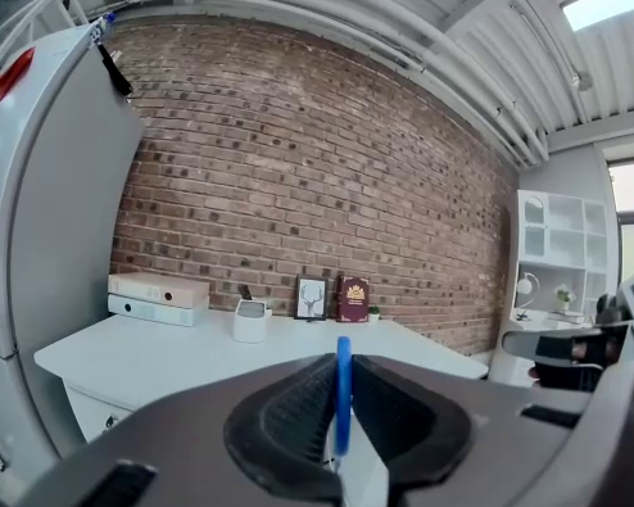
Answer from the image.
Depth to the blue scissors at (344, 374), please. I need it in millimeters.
95 mm
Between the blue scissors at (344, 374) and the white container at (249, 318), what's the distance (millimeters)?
537 mm
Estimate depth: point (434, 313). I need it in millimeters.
1167 mm
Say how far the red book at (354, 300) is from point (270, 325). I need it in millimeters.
415 mm
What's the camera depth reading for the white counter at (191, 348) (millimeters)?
458 mm
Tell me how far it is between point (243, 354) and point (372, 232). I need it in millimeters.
847 mm
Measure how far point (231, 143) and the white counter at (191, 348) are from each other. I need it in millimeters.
877 mm
